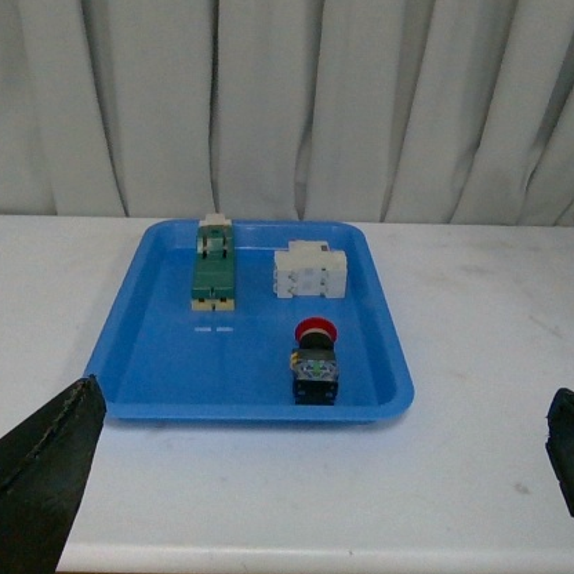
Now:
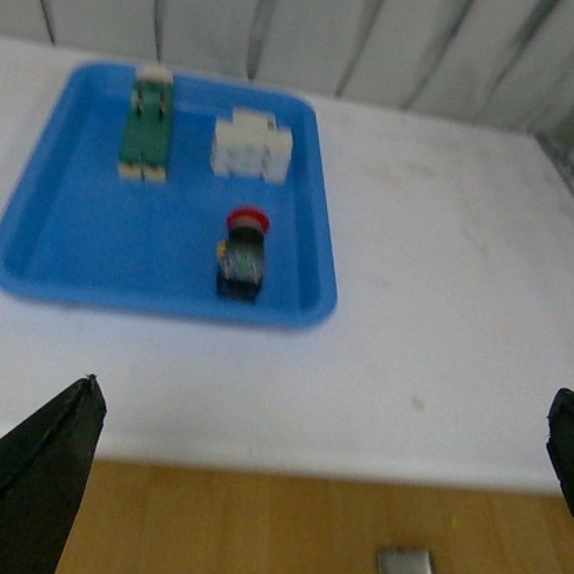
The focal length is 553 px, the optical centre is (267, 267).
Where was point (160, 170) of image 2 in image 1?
[229, 301]
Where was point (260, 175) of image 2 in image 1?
[321, 293]
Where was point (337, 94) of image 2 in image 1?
[381, 219]
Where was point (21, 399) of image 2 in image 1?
[118, 517]
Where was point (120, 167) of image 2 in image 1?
[193, 303]
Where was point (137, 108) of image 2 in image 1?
[203, 251]
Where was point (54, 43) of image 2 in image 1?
[128, 216]
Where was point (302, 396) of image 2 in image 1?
[396, 491]
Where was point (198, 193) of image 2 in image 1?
[265, 317]
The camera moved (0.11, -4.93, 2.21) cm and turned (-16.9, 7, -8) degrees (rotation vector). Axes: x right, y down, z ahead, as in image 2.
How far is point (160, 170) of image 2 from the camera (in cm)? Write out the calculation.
Match in image 1: (229, 301)
Lens distortion: small
Corrected for the turn = (229, 301) rotated by (16.9, -7, 8) degrees = (165, 124)
Parallax in y = 124 - 170 = -46 px
Pixels from centre = 124 - 267 = -143 px
Depth = (focal length * move down - pixels from centre * move ahead) / parallax = (553 * (-4.93) - (-143) * 2.21) / (-46) = (-2726.29 - (-316.03)) / (-46) = -2410.26 / (-46) = 52.4 cm
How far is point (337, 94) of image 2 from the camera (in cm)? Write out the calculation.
Match in image 1: (381, 219)
Lens distortion: small
Corrected for the turn = (381, 219) rotated by (16.9, -7, 8) degrees = (335, 61)
Parallax in y = 61 - 94 = -33 px
Pixels from centre = 61 - 267 = -206 px
Depth = (focal length * move down - pixels from centre * move ahead) / parallax = (553 * (-4.93) - (-206) * 2.21) / (-33) = (-2726.29 - (-455.26)) / (-33) = -2271.03 / (-33) = 68.8 cm
